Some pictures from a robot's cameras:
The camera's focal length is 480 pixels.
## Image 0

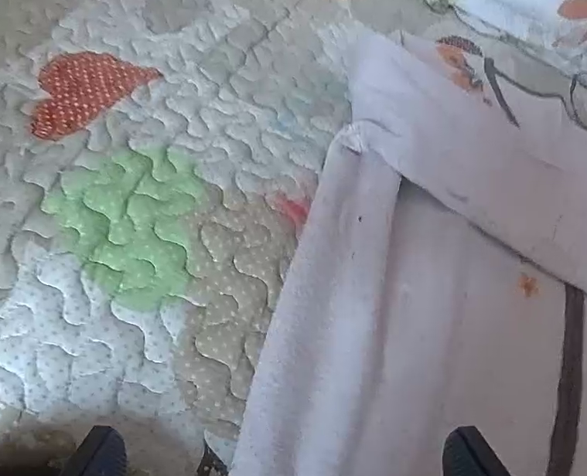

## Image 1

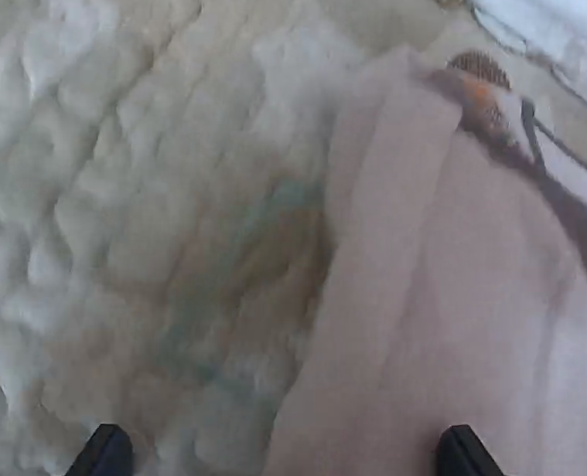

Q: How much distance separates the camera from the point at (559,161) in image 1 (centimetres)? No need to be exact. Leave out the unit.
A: 28
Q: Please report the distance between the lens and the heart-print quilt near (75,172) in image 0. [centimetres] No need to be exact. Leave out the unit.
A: 24
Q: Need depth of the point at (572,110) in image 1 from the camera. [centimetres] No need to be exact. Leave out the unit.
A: 33
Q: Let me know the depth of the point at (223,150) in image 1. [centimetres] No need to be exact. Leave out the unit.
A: 17
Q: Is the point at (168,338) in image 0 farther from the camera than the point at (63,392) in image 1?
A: yes
